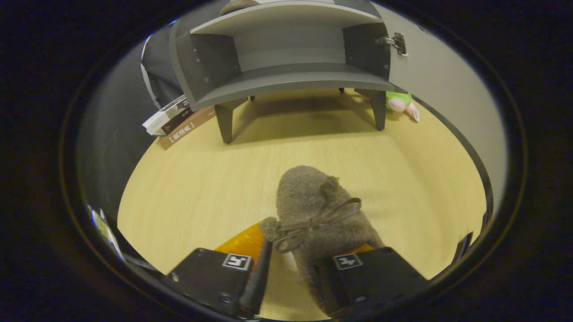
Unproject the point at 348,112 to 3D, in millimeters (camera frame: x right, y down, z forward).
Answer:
(156, -156, 346)

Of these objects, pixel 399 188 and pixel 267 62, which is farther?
pixel 267 62

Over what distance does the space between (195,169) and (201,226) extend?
0.495 feet

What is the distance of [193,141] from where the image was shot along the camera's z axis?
1.145 ft

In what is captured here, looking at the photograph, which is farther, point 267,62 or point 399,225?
point 267,62

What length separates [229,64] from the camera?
0.927ft

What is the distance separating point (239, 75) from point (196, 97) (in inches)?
8.12

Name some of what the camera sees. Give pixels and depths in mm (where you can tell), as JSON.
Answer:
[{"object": "shoe cabinet", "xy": [286, 53]}, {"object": "wooden tabletop", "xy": [187, 178], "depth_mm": 242}]

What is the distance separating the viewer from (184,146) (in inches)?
13.31

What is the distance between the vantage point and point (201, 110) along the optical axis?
40.7 centimetres

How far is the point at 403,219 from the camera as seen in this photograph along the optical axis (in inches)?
5.25

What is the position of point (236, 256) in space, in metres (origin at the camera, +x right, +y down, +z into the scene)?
(-0.033, 0.066, 0.064)

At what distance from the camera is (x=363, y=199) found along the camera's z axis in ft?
0.56

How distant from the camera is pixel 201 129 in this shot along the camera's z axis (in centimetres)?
39.0

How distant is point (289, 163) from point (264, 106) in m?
0.28

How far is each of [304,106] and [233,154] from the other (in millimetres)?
256

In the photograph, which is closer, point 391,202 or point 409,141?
point 391,202

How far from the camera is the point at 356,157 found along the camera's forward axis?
0.763 ft
